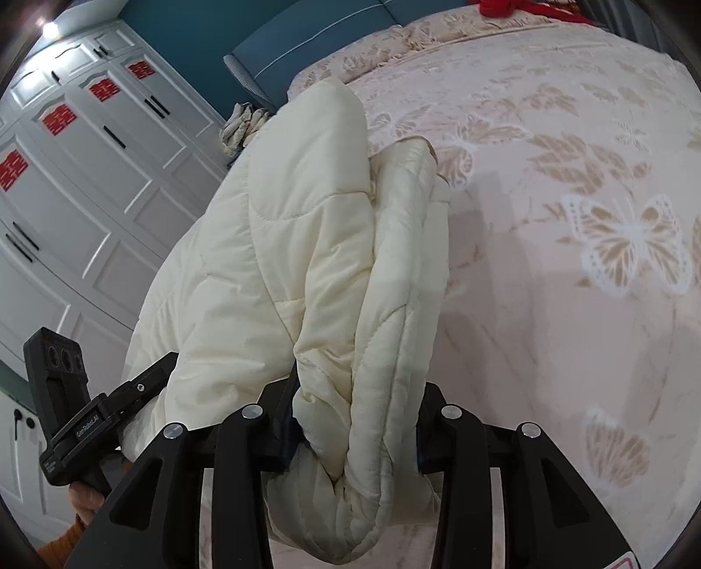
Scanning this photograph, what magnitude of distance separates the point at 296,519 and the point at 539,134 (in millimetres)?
350

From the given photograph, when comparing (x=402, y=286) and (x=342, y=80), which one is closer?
(x=402, y=286)

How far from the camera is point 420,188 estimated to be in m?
0.11

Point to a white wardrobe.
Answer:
[88, 174]

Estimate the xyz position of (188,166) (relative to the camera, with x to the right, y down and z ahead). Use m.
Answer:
(-1.030, -0.809, 1.348)

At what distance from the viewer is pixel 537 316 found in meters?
0.13

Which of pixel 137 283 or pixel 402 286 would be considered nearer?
pixel 402 286

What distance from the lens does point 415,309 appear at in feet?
0.29

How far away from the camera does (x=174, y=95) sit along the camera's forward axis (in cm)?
121.4

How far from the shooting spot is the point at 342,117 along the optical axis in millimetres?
116

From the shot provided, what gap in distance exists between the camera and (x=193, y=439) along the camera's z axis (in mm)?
64

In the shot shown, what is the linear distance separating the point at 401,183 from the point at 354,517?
132 millimetres

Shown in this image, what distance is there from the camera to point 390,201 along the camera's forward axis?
0.11m

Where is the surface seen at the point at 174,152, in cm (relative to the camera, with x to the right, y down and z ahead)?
(-110.2, -87.9, 125.2)

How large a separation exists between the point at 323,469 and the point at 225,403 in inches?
1.92

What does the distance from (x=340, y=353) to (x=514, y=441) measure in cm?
6.6

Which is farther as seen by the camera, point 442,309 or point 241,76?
point 241,76

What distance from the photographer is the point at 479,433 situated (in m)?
0.06
